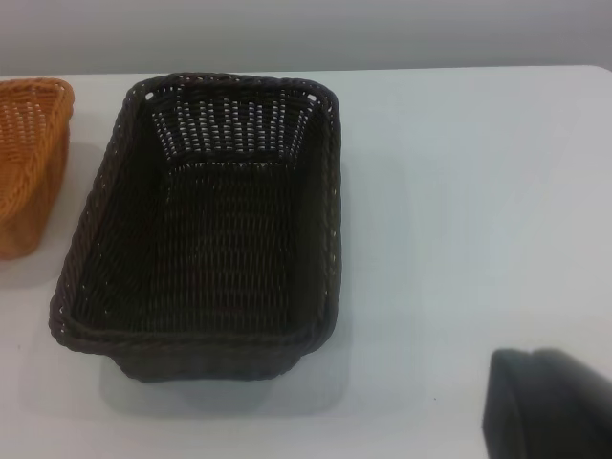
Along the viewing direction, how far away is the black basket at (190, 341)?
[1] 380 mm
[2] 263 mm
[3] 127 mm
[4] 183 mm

1

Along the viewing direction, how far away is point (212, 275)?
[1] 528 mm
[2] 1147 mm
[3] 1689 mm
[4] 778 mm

1

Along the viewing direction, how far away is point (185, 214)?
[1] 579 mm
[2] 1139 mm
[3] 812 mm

1

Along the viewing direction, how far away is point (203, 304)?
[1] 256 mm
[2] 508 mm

2

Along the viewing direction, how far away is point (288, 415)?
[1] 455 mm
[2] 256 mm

1

